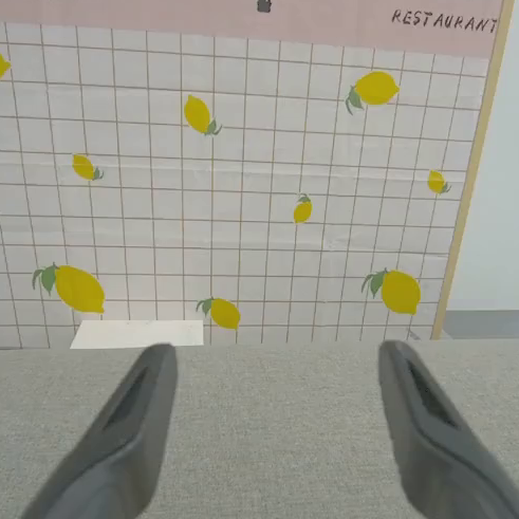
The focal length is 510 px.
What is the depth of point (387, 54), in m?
0.791
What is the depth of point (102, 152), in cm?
80.7
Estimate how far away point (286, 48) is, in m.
0.771
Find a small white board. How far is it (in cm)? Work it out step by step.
Pixel: (103, 332)
Endpoints: (76, 334), (203, 334)
Apparent size = 203 − 76 = 127 px
Physical size ≈ 22.2 cm
Depth = focal length × physical size / apparent size = 510 × 22.2 / 127 = 89.1 cm
